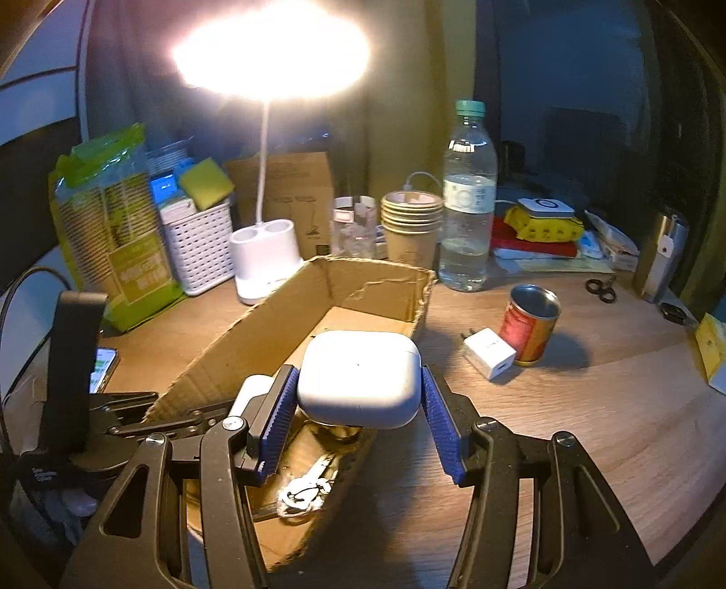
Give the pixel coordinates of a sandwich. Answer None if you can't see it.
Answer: None
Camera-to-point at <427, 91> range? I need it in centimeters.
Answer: About 35.4 cm.
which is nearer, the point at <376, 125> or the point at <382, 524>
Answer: The point at <382, 524>.
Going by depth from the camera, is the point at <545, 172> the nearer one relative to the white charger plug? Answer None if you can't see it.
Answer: No.
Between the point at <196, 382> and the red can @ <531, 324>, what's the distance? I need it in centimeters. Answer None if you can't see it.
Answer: About 27.5 cm.
